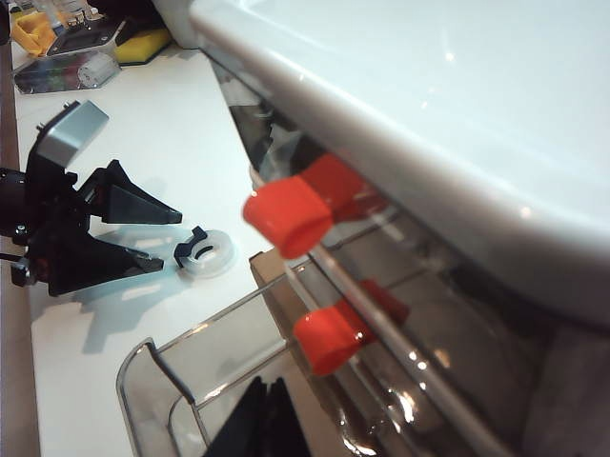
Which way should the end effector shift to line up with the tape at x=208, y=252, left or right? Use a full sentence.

Compared with the jaws, the tape at x=208, y=252 is off to the left.

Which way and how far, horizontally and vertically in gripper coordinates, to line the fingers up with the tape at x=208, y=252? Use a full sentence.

It's 9.2 centimeters to the left and 15.0 centimeters down in the gripper's frame.

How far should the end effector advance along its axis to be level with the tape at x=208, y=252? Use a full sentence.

For the fingertips to be even with the tape at x=208, y=252, the arm must advance 26.8 centimeters.

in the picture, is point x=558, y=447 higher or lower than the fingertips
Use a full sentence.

In the picture, point x=558, y=447 appears lower than the fingertips.

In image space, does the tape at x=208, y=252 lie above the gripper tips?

Yes.

